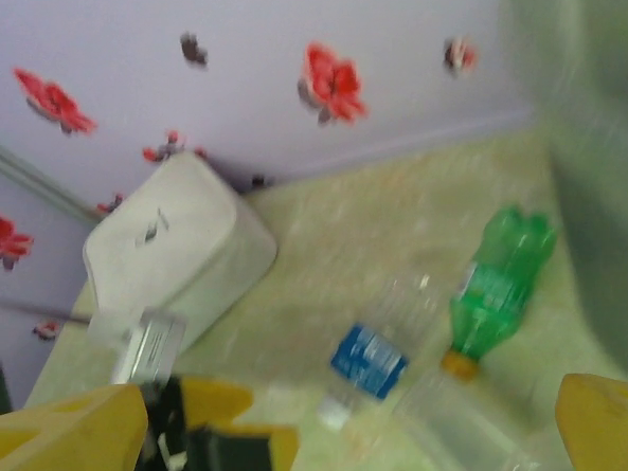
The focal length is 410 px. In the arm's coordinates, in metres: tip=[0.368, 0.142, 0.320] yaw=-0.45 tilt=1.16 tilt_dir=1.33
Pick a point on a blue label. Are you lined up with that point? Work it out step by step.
Blue label: at (365, 359)
Going straight down, the gripper lands: below the picture
Offset right in the picture ≈ -0.095 m
Offset up in the picture ≈ 0.114 m
Picture right, in the arm's axes = (cos(yaw), sin(yaw)) = (cos(-0.45), sin(-0.45)) = (0.900, -0.435)
Picture up, in the arm's axes = (-sin(yaw), cos(yaw)) = (0.435, 0.900)
Move = offset right · picture right + offset up · picture up = -0.095 · (0.900, -0.435) + 0.114 · (0.435, 0.900) = (-0.036, 0.144) m
Target = tip + move = (0.368, 0.142) + (-0.036, 0.144) = (0.332, 0.286) m
Length of the move = √((-0.036)² + 0.144²) = 0.148 m
Lined up (within 0.02 m)? 0.148 ≥ 0.02, so no
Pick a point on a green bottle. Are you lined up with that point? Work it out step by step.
Green bottle: at (490, 301)
Going straight down, the gripper lands: below the picture
Offset right in the picture ≈ 0.017 m
Offset up in the picture ≈ 0.144 m
Picture right, in the arm's axes = (cos(yaw), sin(yaw)) = (cos(-0.45), sin(-0.45)) = (0.900, -0.435)
Picture up, in the arm's axes = (-sin(yaw), cos(yaw)) = (0.435, 0.900)
Move = offset right · picture right + offset up · picture up = 0.017 · (0.900, -0.435) + 0.144 · (0.435, 0.900) = (0.078, 0.122) m
Target = tip + move = (0.368, 0.142) + (0.078, 0.122) = (0.446, 0.264) m
Length of the move = √(0.078² + 0.122²) = 0.145 m
Lined up (within 0.02 m)? 0.145 ≥ 0.02, so no
